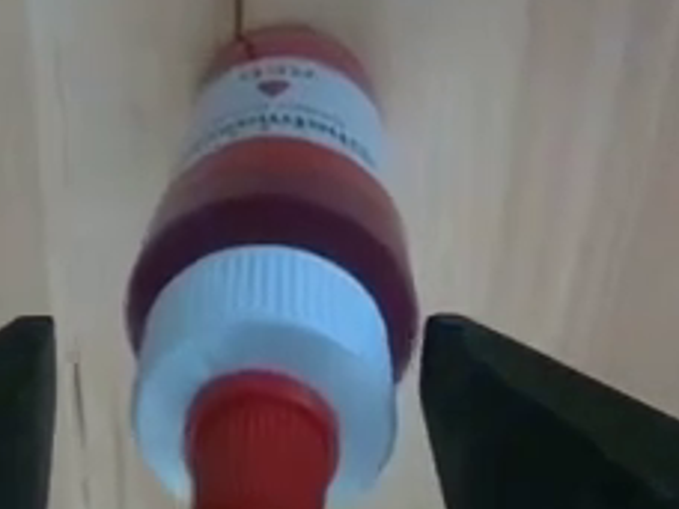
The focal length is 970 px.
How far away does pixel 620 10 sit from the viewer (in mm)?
177

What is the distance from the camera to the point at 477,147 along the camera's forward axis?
0.615 ft

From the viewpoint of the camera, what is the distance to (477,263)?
0.651ft

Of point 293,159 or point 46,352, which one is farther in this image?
point 293,159

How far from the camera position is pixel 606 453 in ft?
0.26

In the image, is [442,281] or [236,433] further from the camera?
[442,281]

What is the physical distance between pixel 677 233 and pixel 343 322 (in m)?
0.12

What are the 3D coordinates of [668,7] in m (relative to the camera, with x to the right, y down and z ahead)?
(0.056, -0.043, 0.177)

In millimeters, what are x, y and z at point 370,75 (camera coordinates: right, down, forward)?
(5, -33, 181)

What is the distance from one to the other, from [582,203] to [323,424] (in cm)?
11.3

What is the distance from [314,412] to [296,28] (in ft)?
0.33

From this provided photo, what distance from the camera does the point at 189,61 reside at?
0.18 m

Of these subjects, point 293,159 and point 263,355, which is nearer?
point 263,355

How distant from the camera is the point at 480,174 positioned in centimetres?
19.0

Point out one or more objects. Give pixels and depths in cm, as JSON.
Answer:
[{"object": "red bottle", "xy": [269, 224], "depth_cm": 10.7}]

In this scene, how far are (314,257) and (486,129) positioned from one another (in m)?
0.09

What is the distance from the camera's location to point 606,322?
0.20 meters

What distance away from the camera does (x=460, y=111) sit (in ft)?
0.60
